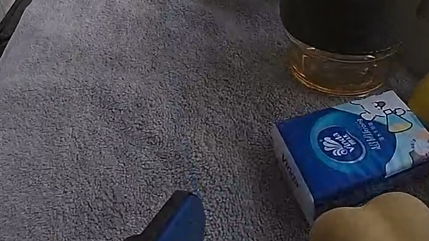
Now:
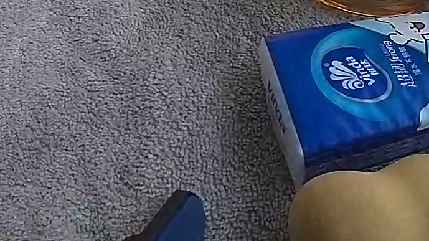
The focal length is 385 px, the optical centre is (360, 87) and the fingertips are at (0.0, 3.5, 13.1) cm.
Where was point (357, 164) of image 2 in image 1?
[348, 202]
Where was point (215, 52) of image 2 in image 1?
[236, 134]
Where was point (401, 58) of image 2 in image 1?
[370, 130]
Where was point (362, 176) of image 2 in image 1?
[353, 210]
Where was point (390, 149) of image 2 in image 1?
[368, 191]
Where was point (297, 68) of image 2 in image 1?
[301, 144]
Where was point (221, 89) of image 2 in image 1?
[247, 161]
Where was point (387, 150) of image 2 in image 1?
[366, 192]
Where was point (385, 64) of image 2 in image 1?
[360, 136]
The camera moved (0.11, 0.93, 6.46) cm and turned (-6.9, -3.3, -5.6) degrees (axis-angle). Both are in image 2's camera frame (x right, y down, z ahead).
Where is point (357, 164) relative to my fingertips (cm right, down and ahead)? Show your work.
In image 1: (348, 202)
Lens distortion: too large to triangulate
Estimated depth ≈ 12.2 cm
Right of the camera = (x - centre x) · depth / focal length = (357 - 360) · 12.2 / 385 = -0.1 cm
Down from the camera = (y - centre y) · depth / focal length = (164 - 87) · 12.2 / 385 = 2.4 cm
Offset = (right, down, depth) - fingertips = (-0.1, 2.4, 12.2) - (0.0, 3.5, 13.1) = (-0.1, -1.1, -0.9) cm
Would the fingertips close on that exact spot? maybe
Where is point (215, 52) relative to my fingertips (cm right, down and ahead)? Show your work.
In image 1: (236, 134)
Lens distortion: small
Without the rotation = (236, 134) rotated by (6.9, 3.3, 5.6) degrees = (259, 76)
Disparity in x = 259 - 215 = 44 px
Pixels from centre = 259 - 360 = -101 px
Depth = (focal length · move right - pixels from centre · move ahead) / disparity = (385 · 0.11 - (-101) · 6.46) / 44 = (42.35 - (-652.46)) / 44 = 694.81 / 44 = 15.8 cm
Right of the camera ≈ -6.3 cm
Down from the camera ≈ -1.5 cm
Offset = (right, down, depth) - fingertips = (-6.3, -1.5, 15.8) - (0.0, 3.5, 13.1) = (-6.3, -5.0, 2.7) cm
Would the fingertips close on that exact spot? no
